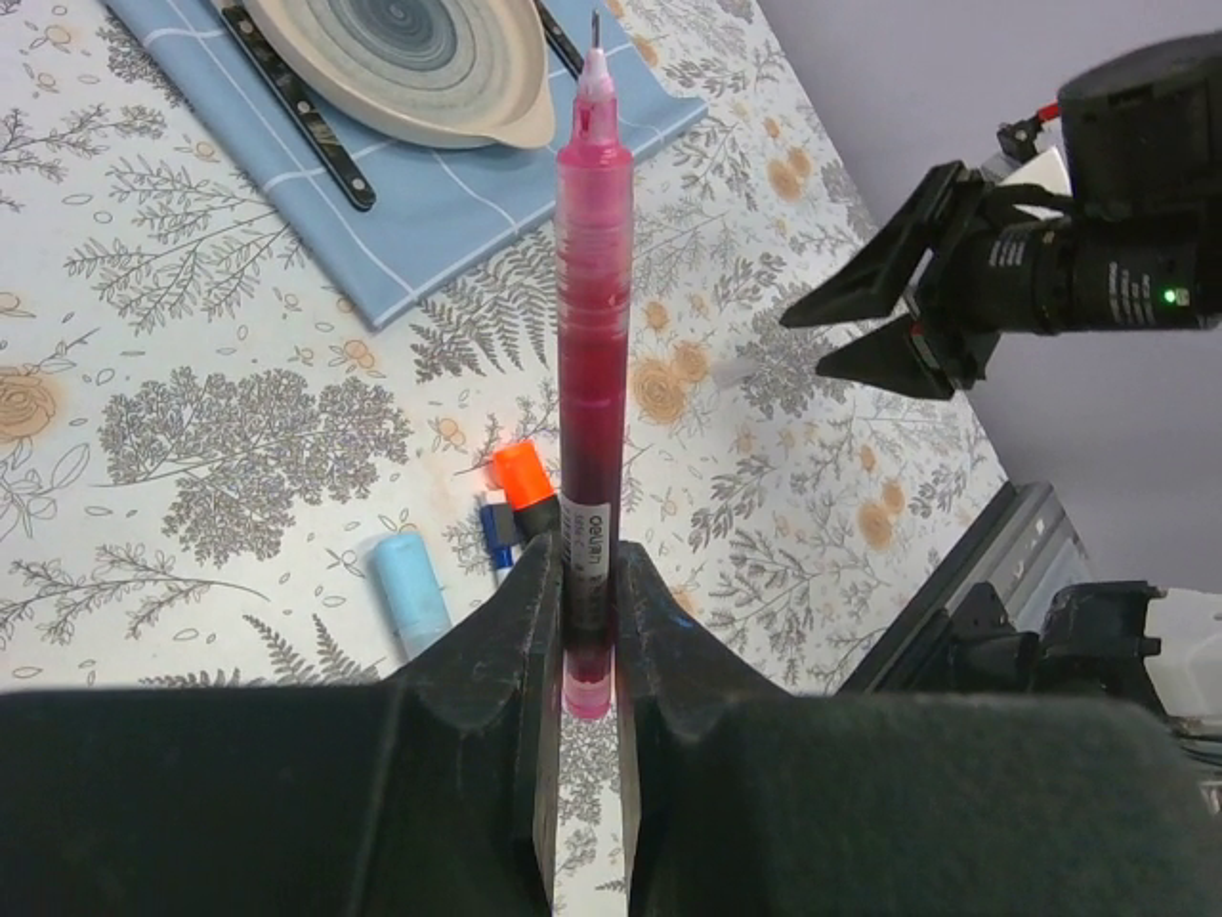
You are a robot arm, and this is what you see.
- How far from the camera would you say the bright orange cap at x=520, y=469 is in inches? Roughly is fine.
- The bright orange cap at x=520, y=469 sits about 15 inches away.
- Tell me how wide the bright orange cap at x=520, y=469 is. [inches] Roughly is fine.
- 1 inch, roughly.
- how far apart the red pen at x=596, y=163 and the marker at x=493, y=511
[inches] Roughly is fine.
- Approximately 12 inches.
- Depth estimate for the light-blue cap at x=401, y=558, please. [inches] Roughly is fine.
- Looks like 13 inches.
